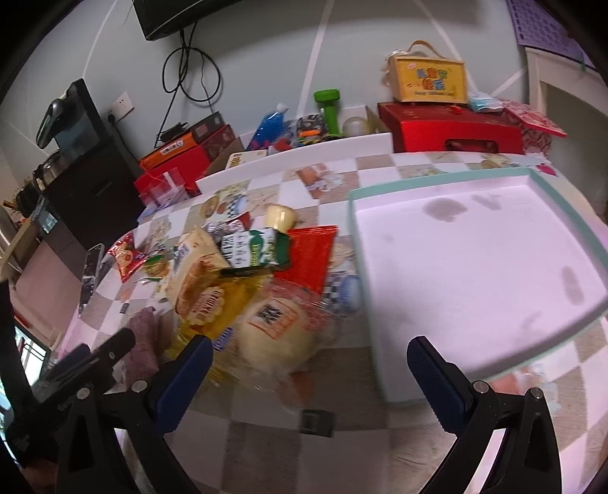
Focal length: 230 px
From this vantage point, how far off is the spot at pixel (226, 339)? (Unit: cm) A rough figure will do.
approximately 15 cm
From this vantage point, how far off is the spot at pixel (196, 431)? (Unit: cm) A rough figure will do.
approximately 15 cm
From this vantage point, how far off is the spot at pixel (253, 298)? (Unit: cm) A rough figure will do.
approximately 17 cm
From this vantage point, how far off is the spot at pixel (281, 228)? (Unit: cm) A rough figure will do.
approximately 27 cm
From this vantage point, how far off is the spot at pixel (149, 230)? (Unit: cm) A rough figure will do.
approximately 42 cm
From this vantage point, how far off is the spot at pixel (238, 209)? (Unit: cm) A rough figure will do.
approximately 36 cm
